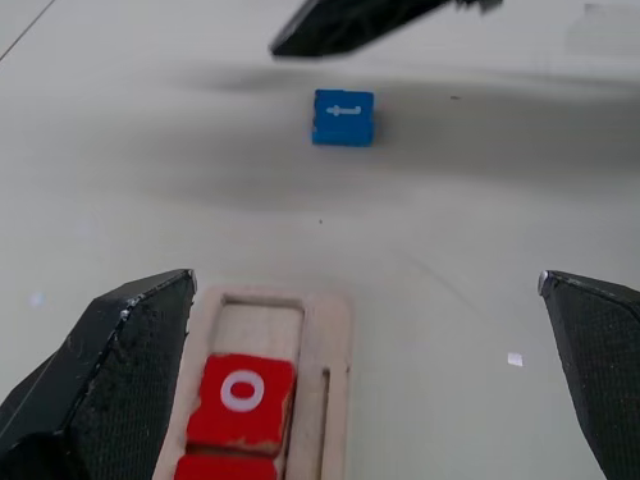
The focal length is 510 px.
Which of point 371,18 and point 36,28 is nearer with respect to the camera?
point 371,18

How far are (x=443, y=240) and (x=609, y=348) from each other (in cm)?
14.0

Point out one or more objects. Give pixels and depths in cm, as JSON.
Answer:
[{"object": "pale wood tray", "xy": [329, 364], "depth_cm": 18.1}]

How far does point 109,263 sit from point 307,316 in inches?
3.39

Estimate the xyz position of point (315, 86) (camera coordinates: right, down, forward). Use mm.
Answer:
(-2, -83, 276)

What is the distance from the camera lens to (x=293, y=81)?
27.7cm

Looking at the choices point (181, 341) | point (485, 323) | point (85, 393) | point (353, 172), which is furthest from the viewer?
point (353, 172)

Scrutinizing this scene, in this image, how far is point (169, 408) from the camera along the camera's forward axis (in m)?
0.087

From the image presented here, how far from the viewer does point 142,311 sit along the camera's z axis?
0.076 m

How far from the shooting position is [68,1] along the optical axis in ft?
1.080

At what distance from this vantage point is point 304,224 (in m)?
0.221

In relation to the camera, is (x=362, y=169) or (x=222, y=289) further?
(x=362, y=169)

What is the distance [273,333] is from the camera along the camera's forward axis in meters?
0.190

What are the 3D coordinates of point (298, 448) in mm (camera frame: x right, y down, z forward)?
(-7, 68, 163)

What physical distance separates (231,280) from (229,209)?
37 mm

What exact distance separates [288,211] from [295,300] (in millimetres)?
46

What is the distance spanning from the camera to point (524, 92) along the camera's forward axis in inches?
10.97

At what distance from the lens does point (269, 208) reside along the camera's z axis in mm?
227
